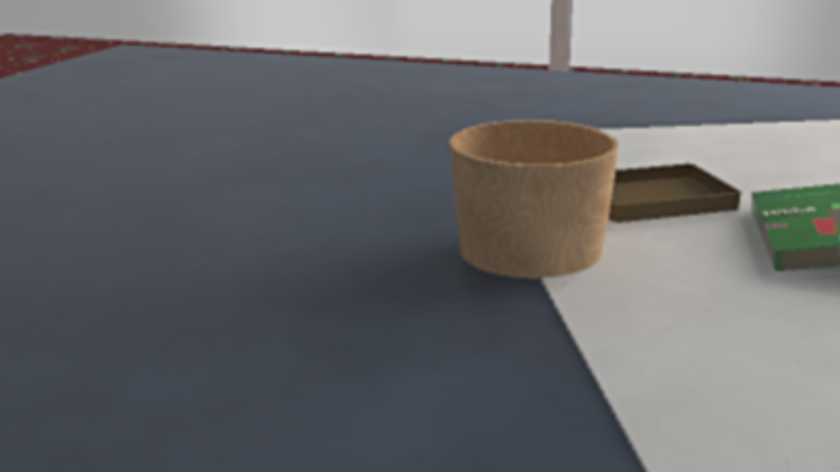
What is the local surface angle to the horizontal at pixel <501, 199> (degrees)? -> 85°.
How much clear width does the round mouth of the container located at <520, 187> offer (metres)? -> 0.072 m.
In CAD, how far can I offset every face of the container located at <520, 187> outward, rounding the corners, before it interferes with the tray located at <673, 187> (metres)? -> 0.023 m.
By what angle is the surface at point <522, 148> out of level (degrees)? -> 86°.
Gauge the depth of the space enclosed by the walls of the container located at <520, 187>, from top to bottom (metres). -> 0.049 m.
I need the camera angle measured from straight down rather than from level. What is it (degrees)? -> 69°.
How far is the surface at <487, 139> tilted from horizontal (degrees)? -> 86°.
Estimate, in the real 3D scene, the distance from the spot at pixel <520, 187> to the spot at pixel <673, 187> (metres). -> 0.162 m.
